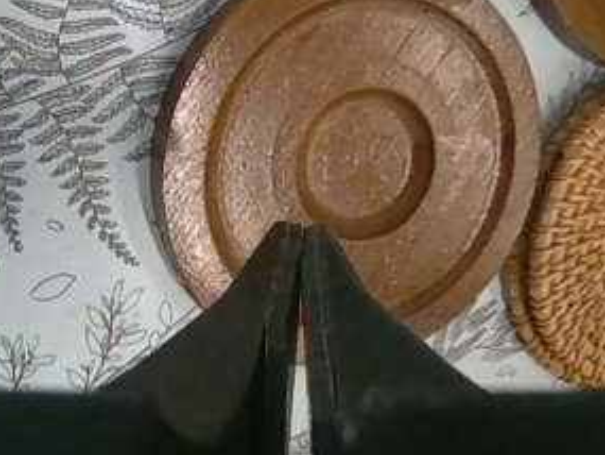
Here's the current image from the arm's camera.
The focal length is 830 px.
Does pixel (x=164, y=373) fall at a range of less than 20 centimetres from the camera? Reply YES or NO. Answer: YES
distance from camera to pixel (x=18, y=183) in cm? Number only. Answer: 19.0
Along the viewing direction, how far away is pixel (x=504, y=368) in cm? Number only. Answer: 26.5
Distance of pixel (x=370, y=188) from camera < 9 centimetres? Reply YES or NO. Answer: NO
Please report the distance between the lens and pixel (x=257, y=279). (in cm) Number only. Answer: 11.3
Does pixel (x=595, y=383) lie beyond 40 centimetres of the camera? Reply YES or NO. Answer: NO
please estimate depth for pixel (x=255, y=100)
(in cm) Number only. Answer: 19.6
